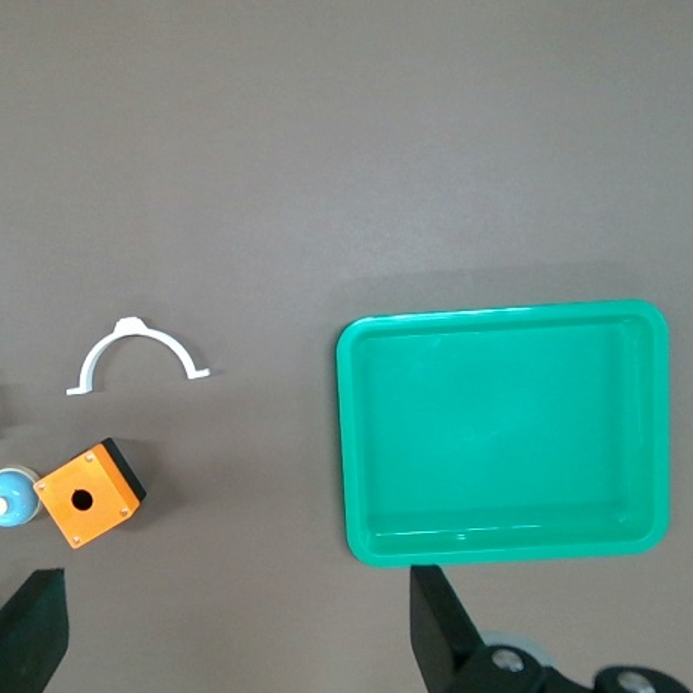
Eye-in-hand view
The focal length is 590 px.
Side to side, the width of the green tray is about 13.1 inches.
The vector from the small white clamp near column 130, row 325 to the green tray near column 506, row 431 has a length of 16.2 inches.
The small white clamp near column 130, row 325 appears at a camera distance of 23.8 inches.
